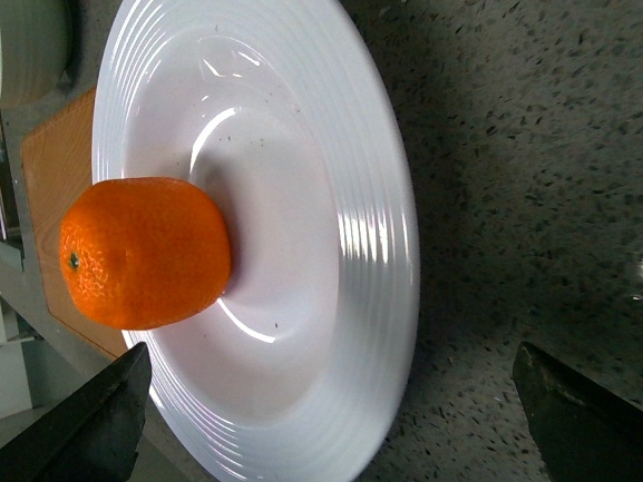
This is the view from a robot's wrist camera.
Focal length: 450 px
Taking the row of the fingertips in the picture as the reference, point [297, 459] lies below it.
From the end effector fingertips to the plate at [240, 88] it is 12.0 cm.
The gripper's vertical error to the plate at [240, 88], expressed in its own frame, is 3.9 cm up.
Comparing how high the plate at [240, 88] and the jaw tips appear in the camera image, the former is higher.
